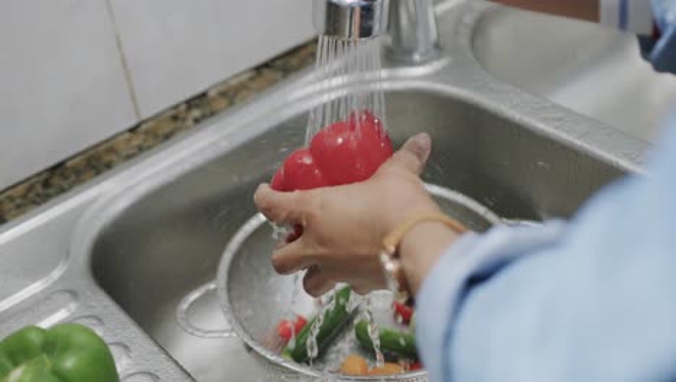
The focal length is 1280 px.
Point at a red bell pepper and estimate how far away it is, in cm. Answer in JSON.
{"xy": [335, 156], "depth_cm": 89.1}
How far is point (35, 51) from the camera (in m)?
1.06
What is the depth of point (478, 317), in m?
0.64
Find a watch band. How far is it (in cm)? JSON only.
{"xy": [396, 240], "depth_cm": 71.5}
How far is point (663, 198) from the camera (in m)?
0.59
